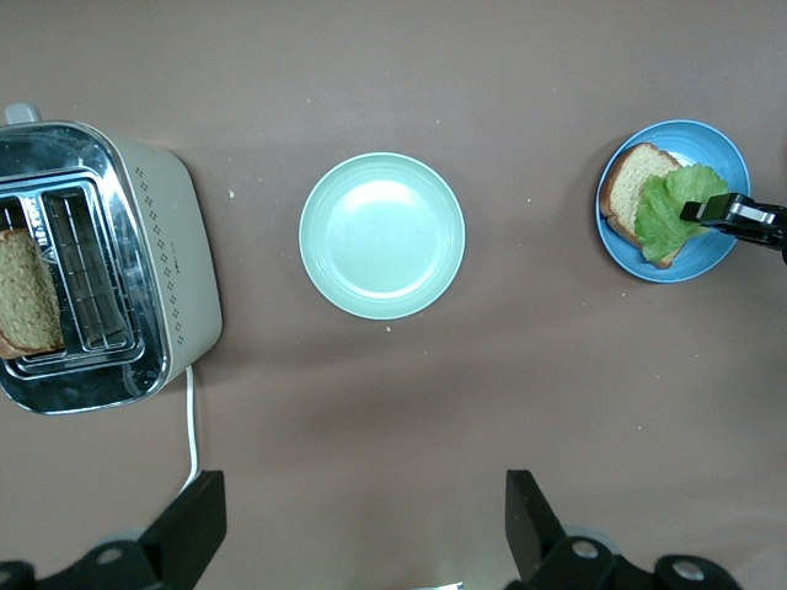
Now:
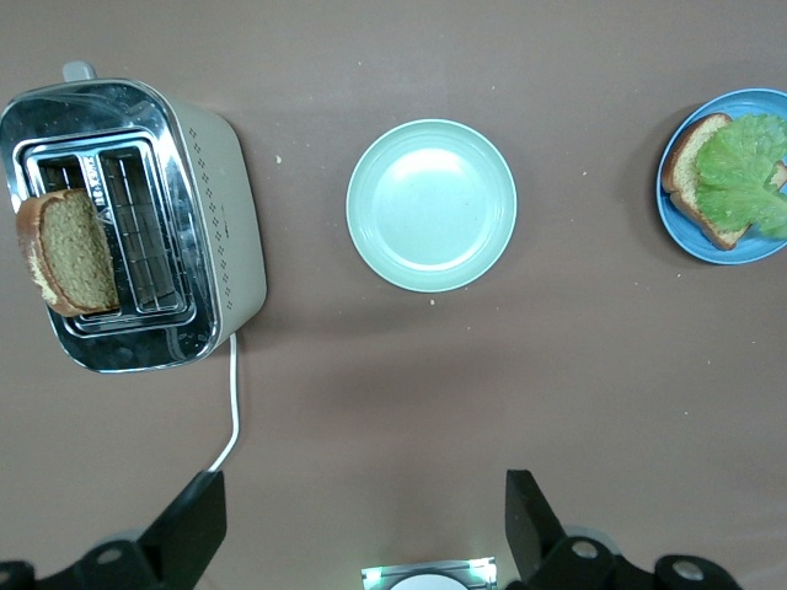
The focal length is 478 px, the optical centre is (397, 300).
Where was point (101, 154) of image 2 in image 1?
[44, 194]
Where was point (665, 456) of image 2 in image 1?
[623, 470]
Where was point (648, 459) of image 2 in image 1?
[607, 474]
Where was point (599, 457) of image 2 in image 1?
[559, 475]
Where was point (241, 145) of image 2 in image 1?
[193, 181]
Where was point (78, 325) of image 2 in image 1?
[20, 366]
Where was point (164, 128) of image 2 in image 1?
[108, 168]
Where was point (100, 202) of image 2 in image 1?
[43, 242]
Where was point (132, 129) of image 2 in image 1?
[75, 170]
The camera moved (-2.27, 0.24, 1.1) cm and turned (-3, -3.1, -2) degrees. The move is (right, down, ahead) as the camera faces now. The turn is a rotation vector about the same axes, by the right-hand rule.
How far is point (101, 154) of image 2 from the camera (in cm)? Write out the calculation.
In image 1: (44, 194)
Lens distortion: small
Without the rotation = (44, 194) rotated by (3, 3.1, 2) degrees = (82, 160)
Disparity in x = 82 - 101 = -19 px
Pixels from centre = 82 - 397 = -315 px
Depth = (focal length * move right - pixels from centre * move ahead) / disparity = (478 * (-2.27) - (-315) * 1.1) / (-19) = (-1085.06 - (-346.5)) / (-19) = -738.56 / (-19) = 38.9 cm
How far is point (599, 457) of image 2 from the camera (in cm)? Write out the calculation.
In image 1: (559, 475)
Lens distortion: small
Without the rotation = (559, 475) rotated by (3, 3.1, 2) degrees = (579, 456)
Disparity in x = 579 - 599 = -20 px
Pixels from centre = 579 - 397 = 182 px
Depth = (focal length * move right - pixels from centre * move ahead) / disparity = (478 * (-2.27) - 182 * 1.1) / (-20) = (-1085.06 - 200.2) / (-20) = -1285.26 / (-20) = 64.3 cm
